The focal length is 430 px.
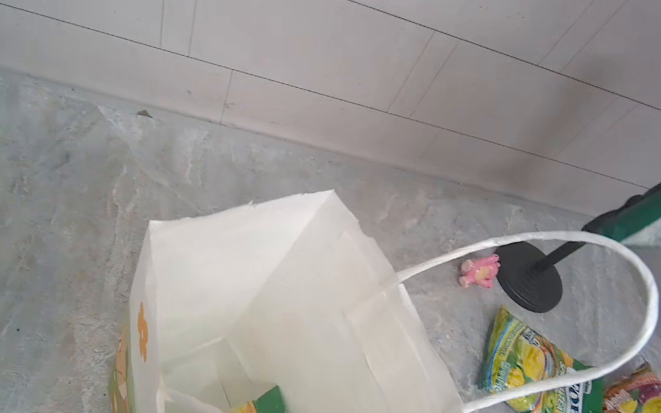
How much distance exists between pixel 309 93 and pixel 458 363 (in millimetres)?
405

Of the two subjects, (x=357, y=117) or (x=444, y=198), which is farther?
(x=444, y=198)

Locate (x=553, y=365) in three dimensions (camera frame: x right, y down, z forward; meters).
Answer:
(0.294, 0.202, 0.591)

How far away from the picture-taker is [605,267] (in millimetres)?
817

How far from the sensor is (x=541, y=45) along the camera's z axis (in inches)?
25.27

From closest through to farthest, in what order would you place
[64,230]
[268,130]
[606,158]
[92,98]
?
[64,230] → [92,98] → [268,130] → [606,158]

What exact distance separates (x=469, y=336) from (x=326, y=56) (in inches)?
15.85

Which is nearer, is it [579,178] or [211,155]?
[211,155]

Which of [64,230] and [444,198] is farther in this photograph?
[444,198]

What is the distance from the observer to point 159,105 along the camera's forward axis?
0.62 metres

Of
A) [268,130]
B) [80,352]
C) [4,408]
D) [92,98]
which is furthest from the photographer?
[268,130]

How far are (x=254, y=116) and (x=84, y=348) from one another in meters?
0.40

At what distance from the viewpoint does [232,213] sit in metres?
0.25

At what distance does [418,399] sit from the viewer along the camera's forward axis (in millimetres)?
228

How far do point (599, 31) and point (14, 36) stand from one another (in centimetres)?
74.2

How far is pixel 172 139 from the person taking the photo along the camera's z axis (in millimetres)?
581

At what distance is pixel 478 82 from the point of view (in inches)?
26.41

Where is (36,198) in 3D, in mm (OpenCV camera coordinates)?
(-334, -10, 450)

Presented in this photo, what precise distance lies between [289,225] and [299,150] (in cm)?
40.3

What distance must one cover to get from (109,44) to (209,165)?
187 mm

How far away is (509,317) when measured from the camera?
618 millimetres

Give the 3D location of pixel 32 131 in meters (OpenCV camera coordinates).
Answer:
(-0.365, -0.086, 0.497)

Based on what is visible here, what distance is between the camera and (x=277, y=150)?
651 millimetres
